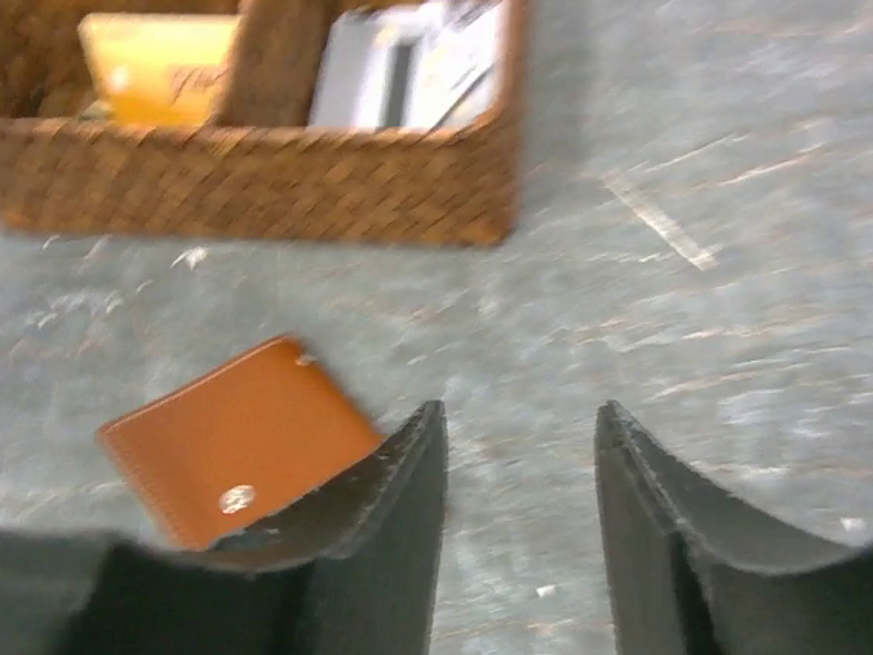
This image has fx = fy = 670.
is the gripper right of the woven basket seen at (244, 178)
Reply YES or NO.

YES

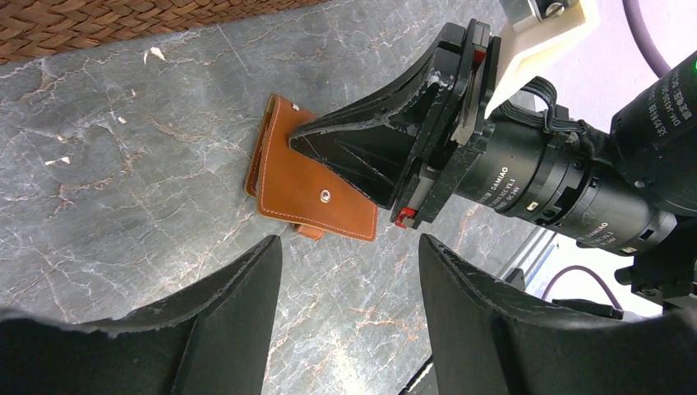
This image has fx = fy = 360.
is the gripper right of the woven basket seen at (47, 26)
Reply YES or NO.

YES

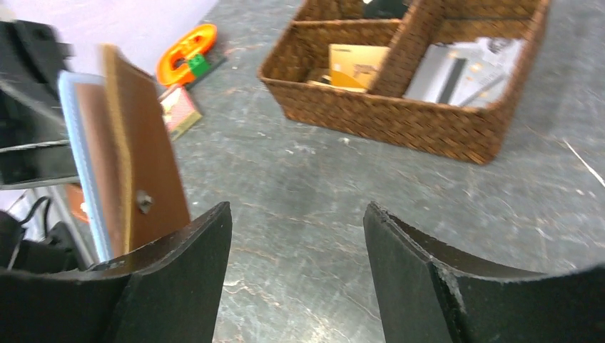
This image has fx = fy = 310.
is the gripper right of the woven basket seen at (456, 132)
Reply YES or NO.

NO

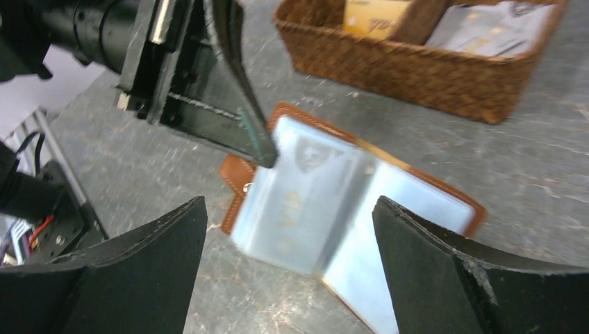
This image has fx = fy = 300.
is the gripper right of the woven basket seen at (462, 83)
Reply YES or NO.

NO

